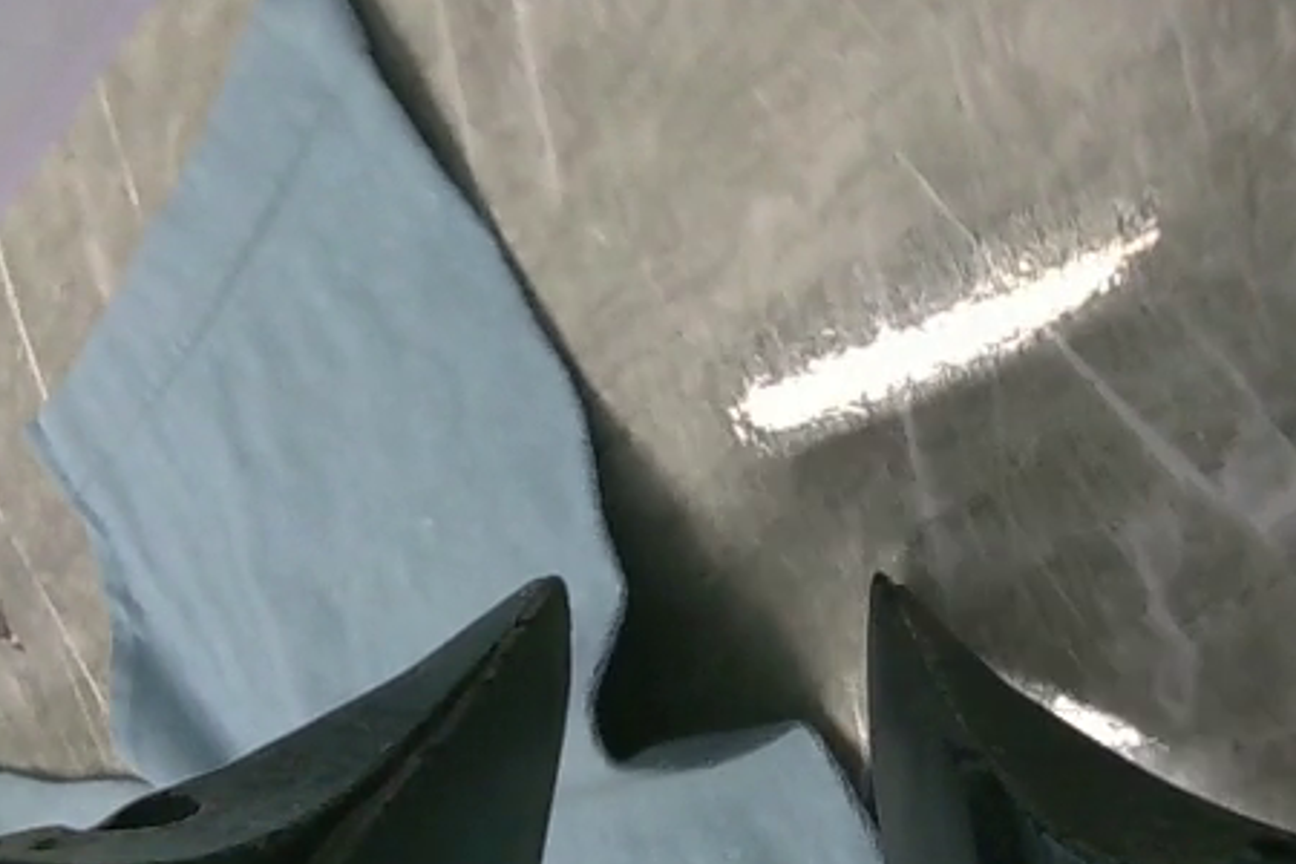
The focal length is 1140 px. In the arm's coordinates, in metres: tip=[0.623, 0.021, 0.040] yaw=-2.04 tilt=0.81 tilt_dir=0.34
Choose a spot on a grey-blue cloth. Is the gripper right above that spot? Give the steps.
Grey-blue cloth: at (318, 447)
Where the gripper would land: (784, 564)
Error right in the image ≈ -0.113 m
Error up in the image ≈ -0.006 m (as if seen from straight overhead; perspective puts the point's pixel above the landing spot)
Image right, in the arm's axes = (cos(yaw), sin(yaw)) = (cos(-2.04), sin(-2.04)) = (-0.452, -0.892)
Image up, in the arm's axes = (-sin(yaw), cos(yaw)) = (0.892, -0.452)
Move = error right × image right + error up × image up = -0.113 × (-0.452, -0.892) + (-0.006) × (0.892, -0.452) = (0.046, 0.104) m
Goal = tip + move = (0.623, 0.021) + (0.046, 0.104) = (0.669, 0.125) m
Length of the move = √(0.046² + 0.104²) = 0.114 m
Lined up (within 0.02 m)? 0.114 ≥ 0.02, so no
